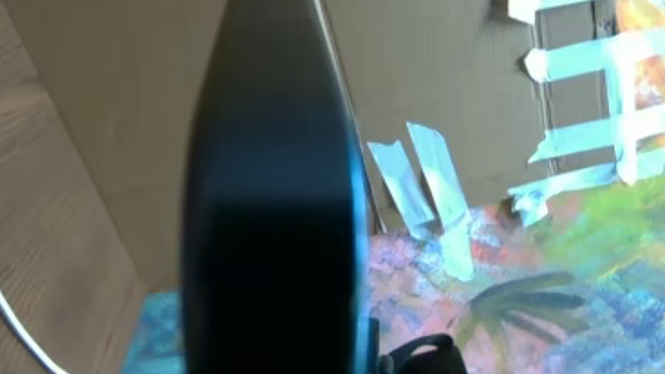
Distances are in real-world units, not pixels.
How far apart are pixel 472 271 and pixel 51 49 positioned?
0.807 m

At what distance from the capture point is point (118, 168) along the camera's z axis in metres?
0.950

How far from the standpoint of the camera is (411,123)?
3.174 ft

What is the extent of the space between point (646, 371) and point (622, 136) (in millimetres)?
527

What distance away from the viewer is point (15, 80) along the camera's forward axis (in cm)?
80.2

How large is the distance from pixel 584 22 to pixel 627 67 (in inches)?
4.28

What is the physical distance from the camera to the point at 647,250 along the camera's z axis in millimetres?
1107

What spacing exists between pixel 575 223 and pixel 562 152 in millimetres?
142

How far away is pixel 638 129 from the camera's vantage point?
1011 millimetres

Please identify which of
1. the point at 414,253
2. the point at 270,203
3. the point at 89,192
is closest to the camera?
the point at 270,203

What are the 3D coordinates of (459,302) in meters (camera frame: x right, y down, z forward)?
(0.238, 0.219, 1.126)

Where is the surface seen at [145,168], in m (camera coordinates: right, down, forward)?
(-0.312, -0.030, 0.955)

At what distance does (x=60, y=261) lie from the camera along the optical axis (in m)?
0.773

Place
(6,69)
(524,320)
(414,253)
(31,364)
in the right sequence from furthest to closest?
(524,320), (414,253), (6,69), (31,364)

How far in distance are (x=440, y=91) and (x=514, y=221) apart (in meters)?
0.281

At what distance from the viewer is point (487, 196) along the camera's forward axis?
3.392 ft

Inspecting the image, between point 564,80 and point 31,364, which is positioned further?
point 564,80

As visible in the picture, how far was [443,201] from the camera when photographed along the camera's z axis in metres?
1.030

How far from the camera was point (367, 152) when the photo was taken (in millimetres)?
981

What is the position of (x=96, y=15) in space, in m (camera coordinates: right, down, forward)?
(-0.350, -0.254, 0.851)

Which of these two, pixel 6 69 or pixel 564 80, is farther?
pixel 564 80

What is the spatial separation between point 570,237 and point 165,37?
77.3cm

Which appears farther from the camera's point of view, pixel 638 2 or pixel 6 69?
pixel 638 2
